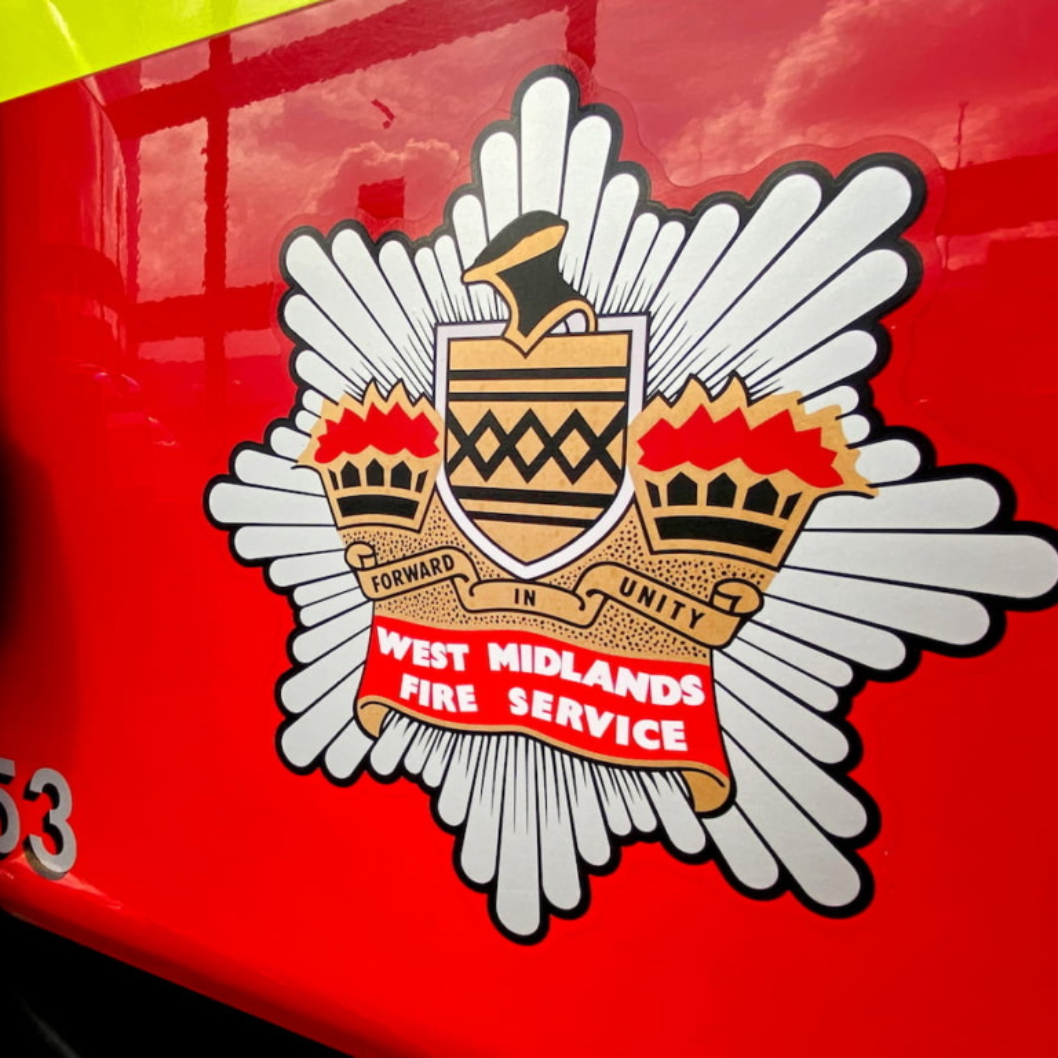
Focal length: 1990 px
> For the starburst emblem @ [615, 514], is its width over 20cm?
yes
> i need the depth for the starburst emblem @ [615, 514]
around 735mm
